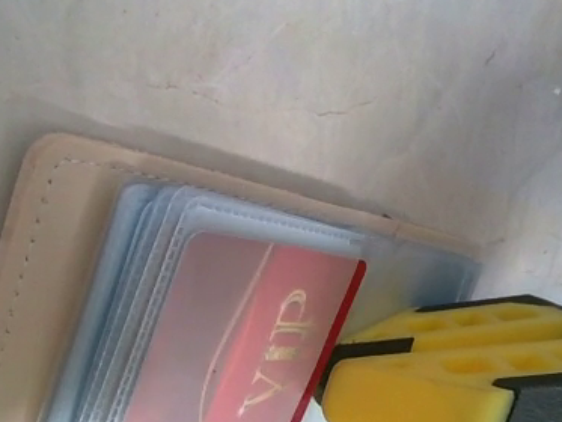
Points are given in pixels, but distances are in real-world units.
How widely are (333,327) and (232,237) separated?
43 mm

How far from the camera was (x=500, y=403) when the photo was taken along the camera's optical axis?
0.116m

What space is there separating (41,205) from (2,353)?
0.080 ft

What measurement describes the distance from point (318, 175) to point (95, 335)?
2.34 inches

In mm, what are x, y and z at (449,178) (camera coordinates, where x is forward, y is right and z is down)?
(173, 47, -9)

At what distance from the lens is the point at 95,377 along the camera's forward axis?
0.316 ft

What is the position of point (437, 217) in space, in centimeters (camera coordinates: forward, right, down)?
(17.7, 4.4, 0.2)

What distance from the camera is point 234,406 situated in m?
0.121

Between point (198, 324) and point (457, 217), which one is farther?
point (457, 217)

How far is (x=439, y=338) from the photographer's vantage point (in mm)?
147

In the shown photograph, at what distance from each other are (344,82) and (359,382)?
0.066 metres

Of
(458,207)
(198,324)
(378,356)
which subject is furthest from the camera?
(458,207)

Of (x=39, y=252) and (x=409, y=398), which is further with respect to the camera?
(x=409, y=398)

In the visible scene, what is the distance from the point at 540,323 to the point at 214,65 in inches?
4.14

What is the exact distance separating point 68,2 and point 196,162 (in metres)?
0.035

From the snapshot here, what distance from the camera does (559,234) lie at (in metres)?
0.259

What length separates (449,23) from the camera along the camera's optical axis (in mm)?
145

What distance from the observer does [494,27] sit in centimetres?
16.0

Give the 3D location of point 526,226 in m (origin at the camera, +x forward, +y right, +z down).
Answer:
(0.228, 0.089, 0.006)

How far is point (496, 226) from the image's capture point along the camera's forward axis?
208 millimetres

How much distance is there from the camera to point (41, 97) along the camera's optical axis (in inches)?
3.17

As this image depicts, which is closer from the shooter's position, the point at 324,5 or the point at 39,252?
the point at 39,252

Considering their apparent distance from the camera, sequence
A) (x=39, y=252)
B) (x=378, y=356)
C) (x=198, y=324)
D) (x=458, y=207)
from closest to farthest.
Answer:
1. (x=39, y=252)
2. (x=198, y=324)
3. (x=378, y=356)
4. (x=458, y=207)
